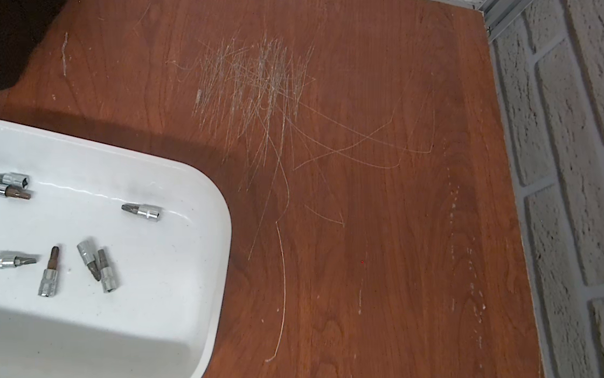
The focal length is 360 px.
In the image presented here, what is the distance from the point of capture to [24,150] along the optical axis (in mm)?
252

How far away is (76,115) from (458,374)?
414mm

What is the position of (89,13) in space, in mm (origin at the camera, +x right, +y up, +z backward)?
(-228, 176, -360)

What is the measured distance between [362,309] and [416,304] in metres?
0.054

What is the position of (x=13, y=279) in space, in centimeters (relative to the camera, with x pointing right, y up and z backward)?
(-23.0, -6.7, -24.6)

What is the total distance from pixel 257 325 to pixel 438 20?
42.4 cm

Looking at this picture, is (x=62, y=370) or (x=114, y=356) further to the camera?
(x=114, y=356)

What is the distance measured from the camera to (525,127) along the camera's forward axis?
51.4cm

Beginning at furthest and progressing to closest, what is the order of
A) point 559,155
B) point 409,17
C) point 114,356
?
point 409,17 → point 559,155 → point 114,356

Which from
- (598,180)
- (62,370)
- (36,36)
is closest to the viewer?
(62,370)

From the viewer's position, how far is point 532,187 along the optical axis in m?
0.488

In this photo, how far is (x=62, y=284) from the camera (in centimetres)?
25.8

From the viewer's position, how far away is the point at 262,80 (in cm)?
39.6

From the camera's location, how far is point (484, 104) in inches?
18.97

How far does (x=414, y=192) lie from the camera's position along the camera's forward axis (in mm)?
405

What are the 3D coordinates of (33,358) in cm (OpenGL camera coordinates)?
(-20.0, -11.8, -23.0)

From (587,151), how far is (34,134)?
0.519m

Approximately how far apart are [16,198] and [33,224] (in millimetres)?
27

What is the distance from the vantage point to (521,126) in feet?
1.709

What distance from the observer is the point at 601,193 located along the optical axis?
418 millimetres

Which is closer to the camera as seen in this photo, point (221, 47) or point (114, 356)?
point (114, 356)

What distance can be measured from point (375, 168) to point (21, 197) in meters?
0.337

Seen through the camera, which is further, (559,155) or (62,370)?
(559,155)
